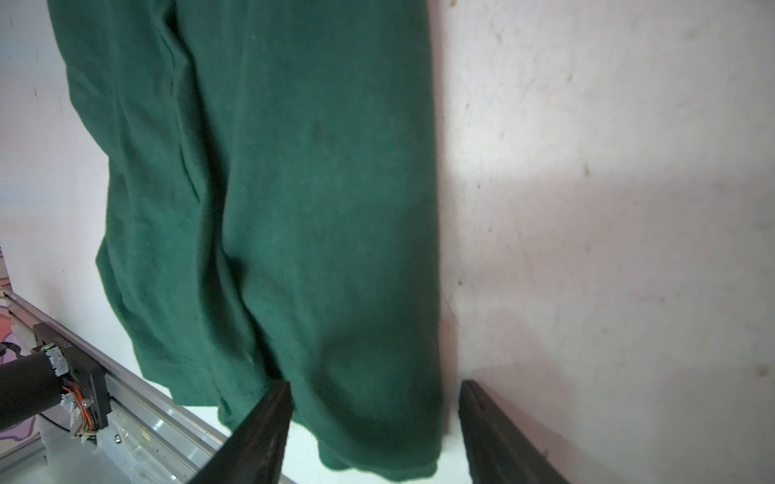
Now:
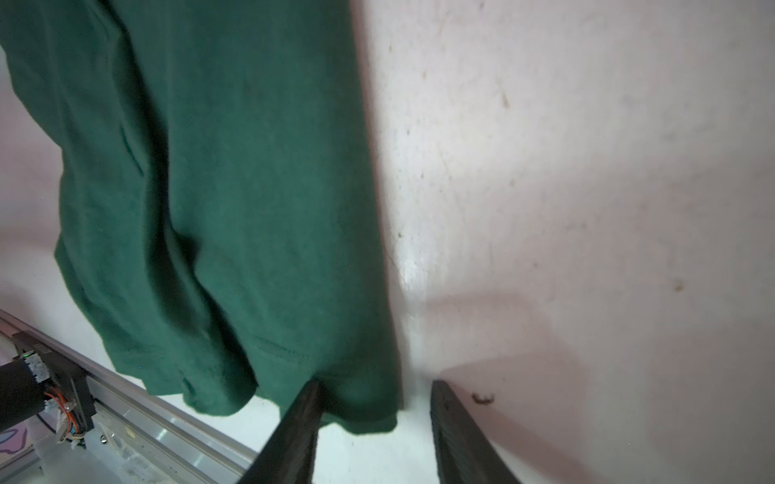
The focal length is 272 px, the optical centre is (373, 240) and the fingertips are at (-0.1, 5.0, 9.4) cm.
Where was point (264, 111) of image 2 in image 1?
[334, 153]
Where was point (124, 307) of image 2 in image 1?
[161, 318]
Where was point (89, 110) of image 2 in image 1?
[149, 129]
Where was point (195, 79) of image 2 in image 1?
[266, 116]
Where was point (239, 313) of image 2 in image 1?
[286, 342]
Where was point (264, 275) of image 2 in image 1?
[318, 310]
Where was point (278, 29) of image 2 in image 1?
[361, 81]
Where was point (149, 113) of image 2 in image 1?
[208, 139]
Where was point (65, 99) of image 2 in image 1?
[125, 116]
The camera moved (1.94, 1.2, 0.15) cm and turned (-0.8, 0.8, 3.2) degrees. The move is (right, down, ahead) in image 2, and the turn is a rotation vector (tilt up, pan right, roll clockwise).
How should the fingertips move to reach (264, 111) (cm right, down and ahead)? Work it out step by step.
Match in image 1: (334, 153)
Lens distortion: small
Without the rotation = (334, 153) rotated by (0.8, -0.8, -3.2) degrees = (325, 151)
Shift in x = 325 − 264 = 61 px
Pixels from centre = 325 − 373 = -48 px
Depth = (focal length × move right − pixels from centre × move ahead) / shift = (272 × 1.94 − (-48) × 0.15) / 61 = (527.68 − (-7.2)) / 61 = 534.88 / 61 = 8.8 cm
Right of the camera ≈ -3.5 cm
Down from the camera ≈ -3.9 cm
Offset = (right, down, depth) − fingertips = (-3.5, -3.9, 8.8) − (-0.1, 5.0, 9.4) = (-3.4, -8.9, -0.6) cm
Between the fingers? no
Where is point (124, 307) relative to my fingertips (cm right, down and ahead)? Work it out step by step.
Match in image 1: (161, 318)
Lens distortion: small
Without the rotation = (161, 318) rotated by (0.8, -0.8, -3.2) degrees = (160, 327)
Shift in x = 160 − 124 = 36 px
Pixels from centre = 160 − 373 = -213 px
Depth = (focal length × move right − pixels from centre × move ahead) / shift = (272 × 1.94 − (-213) × 0.15) / 36 = (527.68 − (-31.95)) / 36 = 559.63 / 36 = 15.5 cm
Right of the camera ≈ -14.2 cm
Down from the camera ≈ 3.6 cm
Offset = (right, down, depth) − fingertips = (-14.2, 3.6, 15.5) − (-0.1, 5.0, 9.4) = (-14.1, -1.4, 6.1) cm
Between the fingers? no
